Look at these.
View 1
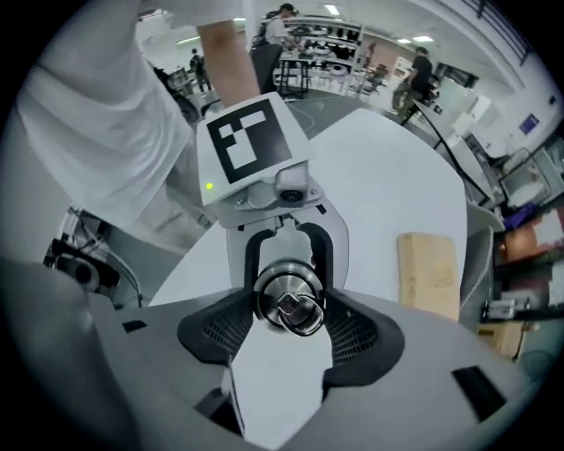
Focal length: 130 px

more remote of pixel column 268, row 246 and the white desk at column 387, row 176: The white desk at column 387, row 176.
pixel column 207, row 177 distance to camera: 84 millimeters.
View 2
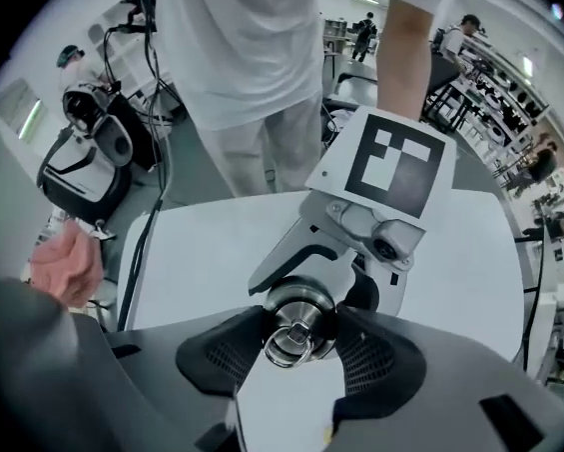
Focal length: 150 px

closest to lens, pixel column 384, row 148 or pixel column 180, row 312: Pixel column 384, row 148.
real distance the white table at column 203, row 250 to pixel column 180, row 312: 119 millimeters.
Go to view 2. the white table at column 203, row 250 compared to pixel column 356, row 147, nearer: Pixel column 356, row 147.
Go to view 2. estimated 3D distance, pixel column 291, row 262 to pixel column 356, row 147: 98 millimeters.
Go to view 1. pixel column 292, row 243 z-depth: 239 millimeters.
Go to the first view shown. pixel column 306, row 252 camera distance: 230 millimeters.
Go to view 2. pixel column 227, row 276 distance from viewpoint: 237 millimeters.
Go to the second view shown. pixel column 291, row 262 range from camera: 126 millimeters.
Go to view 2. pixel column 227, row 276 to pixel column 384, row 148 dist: 258 millimeters.
